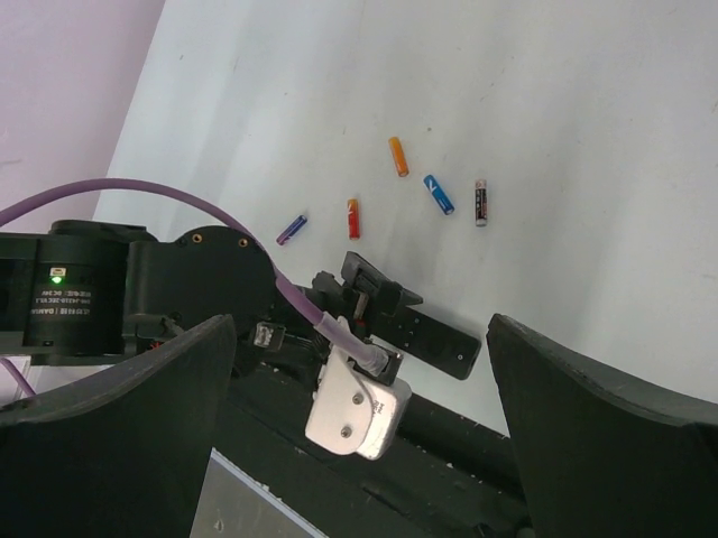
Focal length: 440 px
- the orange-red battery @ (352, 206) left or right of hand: Left
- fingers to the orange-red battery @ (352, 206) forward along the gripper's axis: 26.4cm
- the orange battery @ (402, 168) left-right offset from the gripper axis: Right: 3.9cm
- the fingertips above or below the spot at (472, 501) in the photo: Above
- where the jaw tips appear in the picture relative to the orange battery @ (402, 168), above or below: Below
